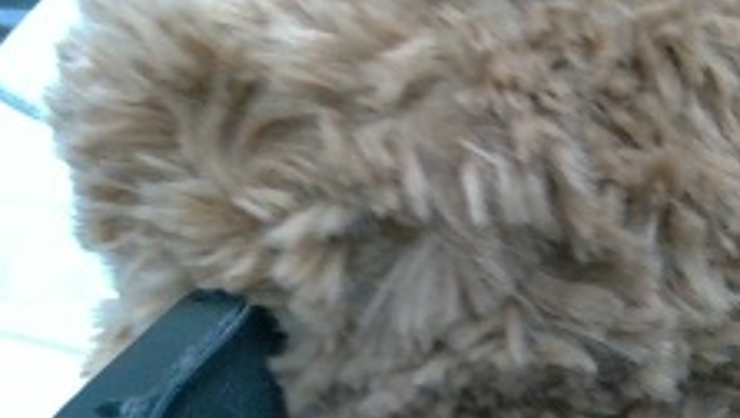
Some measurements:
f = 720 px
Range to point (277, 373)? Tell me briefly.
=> Approximately 89 millimetres.
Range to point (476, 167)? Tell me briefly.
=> Approximately 78 millimetres.
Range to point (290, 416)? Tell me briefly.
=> Approximately 91 millimetres.
